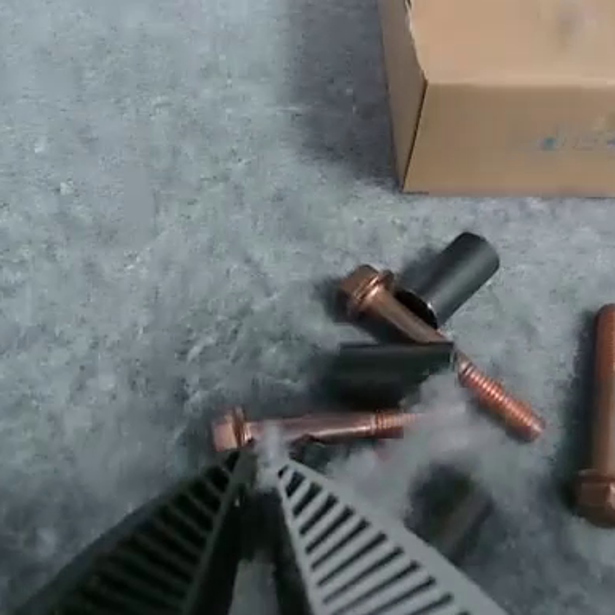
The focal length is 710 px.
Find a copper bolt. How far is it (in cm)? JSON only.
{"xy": [232, 429], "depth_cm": 19.7}
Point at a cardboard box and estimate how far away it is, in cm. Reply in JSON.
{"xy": [541, 80], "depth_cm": 22.0}
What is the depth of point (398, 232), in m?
0.251
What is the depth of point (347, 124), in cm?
27.8
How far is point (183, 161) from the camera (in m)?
0.265
